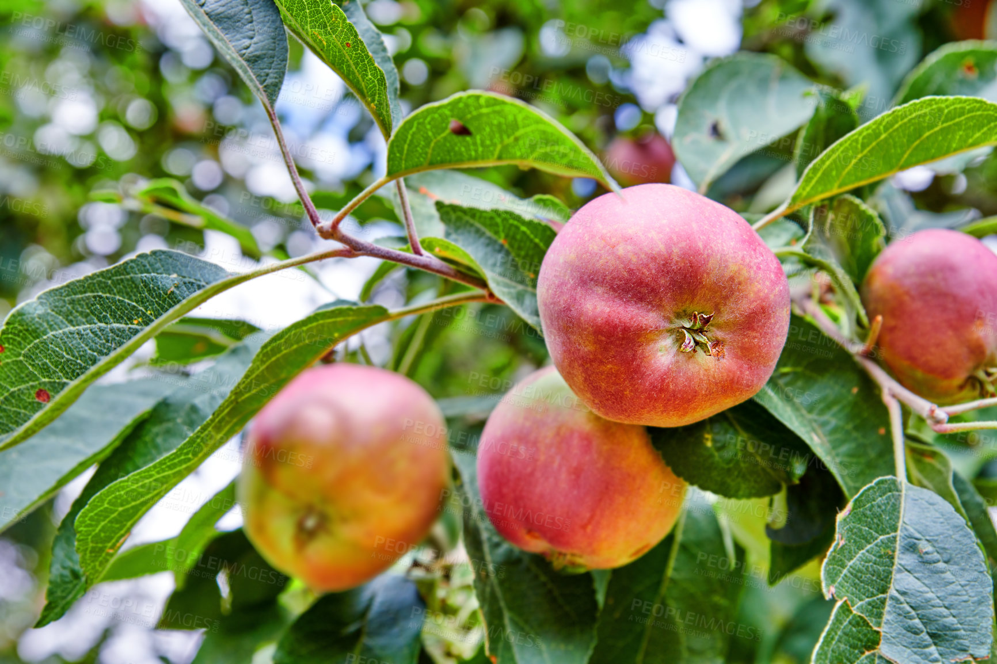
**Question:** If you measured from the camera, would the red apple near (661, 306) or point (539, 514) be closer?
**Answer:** the red apple near (661, 306)

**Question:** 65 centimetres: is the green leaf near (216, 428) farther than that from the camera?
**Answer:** no

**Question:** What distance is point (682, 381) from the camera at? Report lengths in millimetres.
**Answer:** approximately 250 millimetres

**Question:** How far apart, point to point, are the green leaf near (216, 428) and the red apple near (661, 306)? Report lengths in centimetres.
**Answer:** approximately 14.9 centimetres

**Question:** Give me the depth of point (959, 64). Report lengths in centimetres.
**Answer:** approximately 40.8 centimetres

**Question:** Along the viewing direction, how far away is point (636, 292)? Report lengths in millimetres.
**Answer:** approximately 249 millimetres

